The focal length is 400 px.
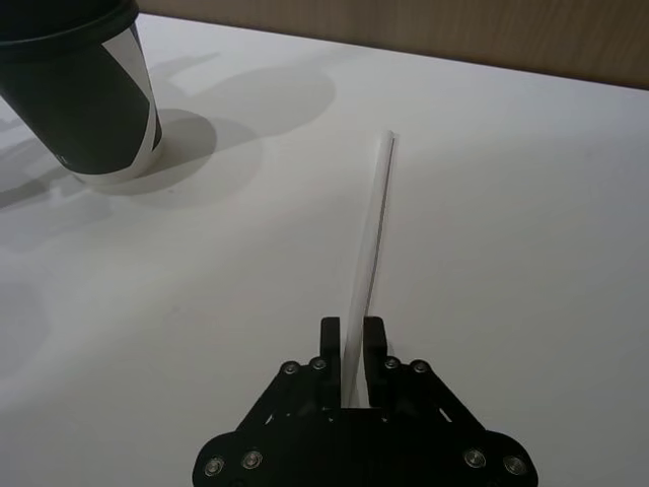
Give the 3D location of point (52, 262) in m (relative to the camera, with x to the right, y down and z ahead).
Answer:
(-0.149, 0.011, 0.217)

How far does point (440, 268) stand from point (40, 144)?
0.949 feet

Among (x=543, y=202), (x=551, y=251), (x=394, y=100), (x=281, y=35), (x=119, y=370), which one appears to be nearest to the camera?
(x=119, y=370)

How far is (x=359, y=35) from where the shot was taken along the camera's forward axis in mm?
365

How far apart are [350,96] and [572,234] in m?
0.189

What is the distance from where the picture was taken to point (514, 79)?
33.1 cm

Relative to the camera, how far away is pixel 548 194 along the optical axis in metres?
0.246

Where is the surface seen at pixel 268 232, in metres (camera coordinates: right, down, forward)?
(-0.032, -0.006, 0.227)

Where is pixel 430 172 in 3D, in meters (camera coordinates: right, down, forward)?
(0.068, -0.045, 0.259)

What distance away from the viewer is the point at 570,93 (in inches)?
12.52

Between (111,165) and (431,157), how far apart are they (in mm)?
205

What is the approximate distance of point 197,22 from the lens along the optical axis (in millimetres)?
413

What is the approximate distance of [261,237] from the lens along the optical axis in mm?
225

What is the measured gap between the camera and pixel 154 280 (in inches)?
8.17

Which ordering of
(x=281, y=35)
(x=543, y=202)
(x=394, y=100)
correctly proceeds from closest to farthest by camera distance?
(x=543, y=202)
(x=394, y=100)
(x=281, y=35)

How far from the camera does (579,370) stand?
173mm

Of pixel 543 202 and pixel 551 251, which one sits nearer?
pixel 551 251

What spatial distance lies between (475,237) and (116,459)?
0.198 metres

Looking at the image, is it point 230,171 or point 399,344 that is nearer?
point 399,344

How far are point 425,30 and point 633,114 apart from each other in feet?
0.575

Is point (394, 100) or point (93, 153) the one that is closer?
point (93, 153)

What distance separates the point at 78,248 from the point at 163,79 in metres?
0.185

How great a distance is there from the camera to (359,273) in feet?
0.675
